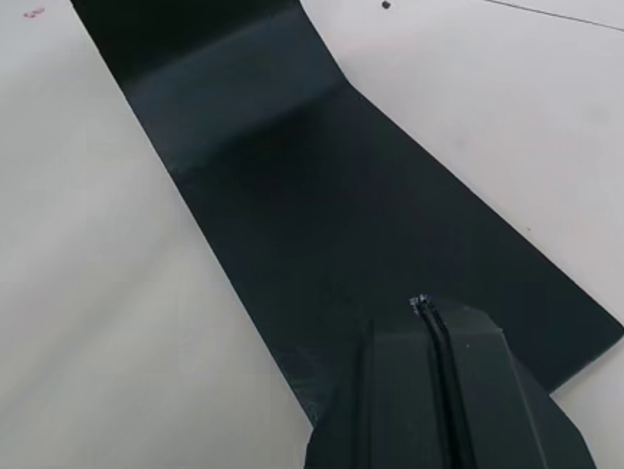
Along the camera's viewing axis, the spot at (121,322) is 12 centimeters out.
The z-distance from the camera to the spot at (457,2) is 16 centimeters.
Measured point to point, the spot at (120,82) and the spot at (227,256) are 5 centimeters apart.
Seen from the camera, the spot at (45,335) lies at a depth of 12 centimeters.
